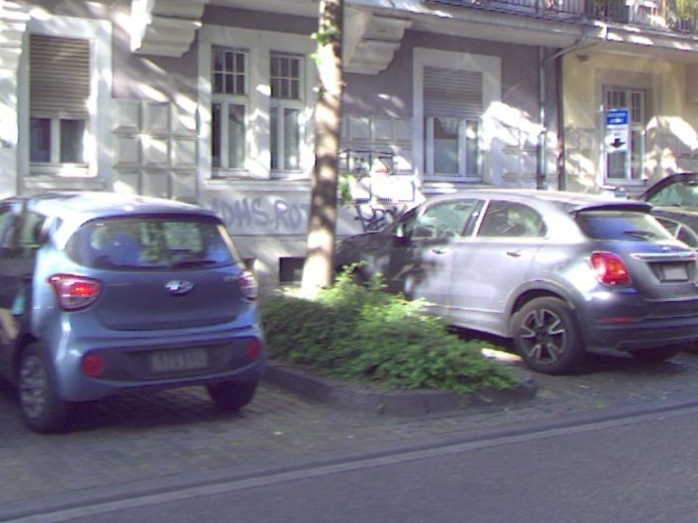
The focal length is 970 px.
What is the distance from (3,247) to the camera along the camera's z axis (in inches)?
260

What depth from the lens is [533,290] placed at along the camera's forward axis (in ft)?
30.2

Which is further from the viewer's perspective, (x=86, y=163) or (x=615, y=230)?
(x=86, y=163)

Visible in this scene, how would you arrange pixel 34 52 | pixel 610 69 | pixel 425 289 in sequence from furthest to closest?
pixel 610 69
pixel 34 52
pixel 425 289

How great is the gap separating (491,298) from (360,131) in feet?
22.2

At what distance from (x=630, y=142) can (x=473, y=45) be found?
5250mm

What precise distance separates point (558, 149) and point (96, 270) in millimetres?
14026

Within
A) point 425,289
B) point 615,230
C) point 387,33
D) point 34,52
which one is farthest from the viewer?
point 387,33

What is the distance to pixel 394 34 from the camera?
15811 millimetres

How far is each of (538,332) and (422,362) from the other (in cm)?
182

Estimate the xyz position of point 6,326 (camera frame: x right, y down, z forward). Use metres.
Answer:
(-2.29, 0.43, 6.28)

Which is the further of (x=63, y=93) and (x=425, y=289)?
(x=63, y=93)

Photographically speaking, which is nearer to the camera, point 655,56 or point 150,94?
point 150,94

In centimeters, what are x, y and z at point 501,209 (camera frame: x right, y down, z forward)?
(141, -49, 971)

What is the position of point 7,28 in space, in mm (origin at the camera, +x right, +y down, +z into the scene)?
(-4277, -2815, 11566)

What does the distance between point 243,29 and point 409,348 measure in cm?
792

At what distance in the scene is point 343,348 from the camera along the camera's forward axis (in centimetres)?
812

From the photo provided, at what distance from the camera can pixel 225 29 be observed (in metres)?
14.0

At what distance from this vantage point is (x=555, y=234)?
9213 millimetres

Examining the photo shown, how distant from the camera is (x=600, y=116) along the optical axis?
61.2 feet

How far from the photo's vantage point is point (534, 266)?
30.3 ft

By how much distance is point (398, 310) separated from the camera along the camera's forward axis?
26.3ft

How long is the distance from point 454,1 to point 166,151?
538 cm
